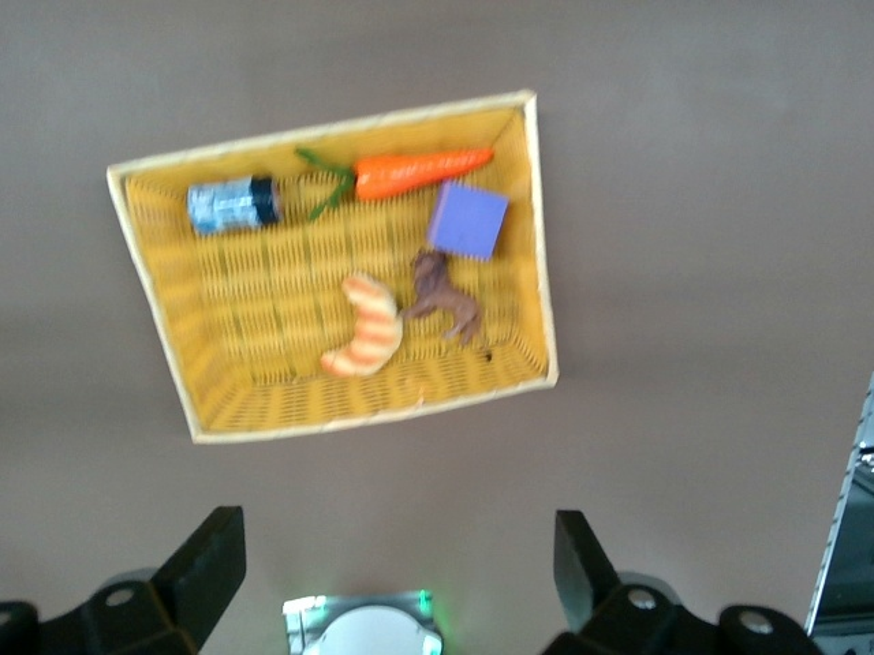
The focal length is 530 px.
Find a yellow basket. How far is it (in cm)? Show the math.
Position in the image: (250, 306)
Edge pixels: (153, 310), (542, 239)
Apparent span = √((542 - 153)² + (310 - 239)²) = 395 px
Actual span ≈ 38.3 cm
Depth = focal length × actual span / apparent span = 530 × 38.3 / 395 = 51.4 cm
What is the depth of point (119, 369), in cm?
58.1
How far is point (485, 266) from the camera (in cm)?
57.7
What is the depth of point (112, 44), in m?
0.494
